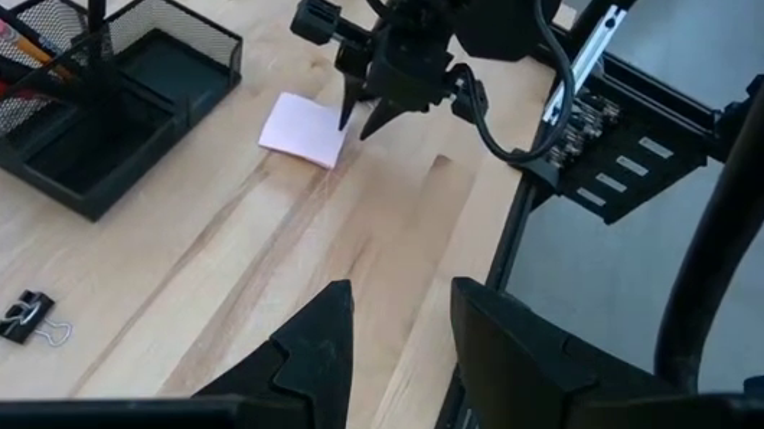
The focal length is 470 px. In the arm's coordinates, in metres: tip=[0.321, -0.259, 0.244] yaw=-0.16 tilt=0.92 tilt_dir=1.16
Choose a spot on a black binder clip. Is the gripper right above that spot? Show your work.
Black binder clip: at (26, 314)
Going straight down, the gripper lands at: (257, 420)
Offset right in the picture ≈ -0.156 m
Offset up in the picture ≈ 0.058 m
Picture right, in the arm's axes = (cos(yaw), sin(yaw)) = (cos(-0.16), sin(-0.16)) = (0.987, -0.159)
Picture up, in the arm's axes = (-sin(yaw), cos(yaw)) = (0.159, 0.987)
Move = offset right × picture right + offset up × picture up = -0.156 × (0.987, -0.159) + 0.058 × (0.159, 0.987) = (-0.145, 0.082) m
Goal = tip + move = (0.321, -0.259) + (-0.145, 0.082) = (0.176, -0.177) m
Length of the move = √((-0.145)² + 0.082²) = 0.167 m
Lined up (within 0.02 m)? 0.167 ≥ 0.02, so no
